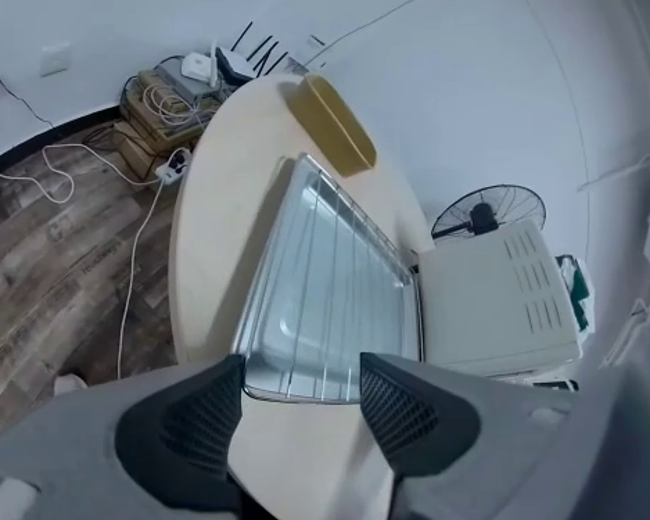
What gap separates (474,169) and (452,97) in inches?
21.91

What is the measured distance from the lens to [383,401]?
77mm

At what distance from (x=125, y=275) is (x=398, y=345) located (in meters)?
0.85

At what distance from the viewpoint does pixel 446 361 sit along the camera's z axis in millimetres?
307

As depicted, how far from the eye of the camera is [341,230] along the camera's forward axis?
0.26m

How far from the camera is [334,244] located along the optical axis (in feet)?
0.78

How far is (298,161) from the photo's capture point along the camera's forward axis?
195mm

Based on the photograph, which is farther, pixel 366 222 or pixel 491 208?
pixel 491 208

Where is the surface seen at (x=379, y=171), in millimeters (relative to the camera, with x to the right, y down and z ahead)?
(136, -219, 490)

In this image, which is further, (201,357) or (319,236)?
(319,236)

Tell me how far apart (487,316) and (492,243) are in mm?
141

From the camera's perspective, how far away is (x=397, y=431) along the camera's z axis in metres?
0.07

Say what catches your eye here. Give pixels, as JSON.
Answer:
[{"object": "wire rack", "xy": [341, 248]}]

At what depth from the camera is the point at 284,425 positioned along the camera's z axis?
0.419 ft

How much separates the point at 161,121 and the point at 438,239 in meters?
1.63

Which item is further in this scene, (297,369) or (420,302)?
(420,302)

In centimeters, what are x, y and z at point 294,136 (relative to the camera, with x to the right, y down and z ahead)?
(-3.6, -15.5, 23.7)

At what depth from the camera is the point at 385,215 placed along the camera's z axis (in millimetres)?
416
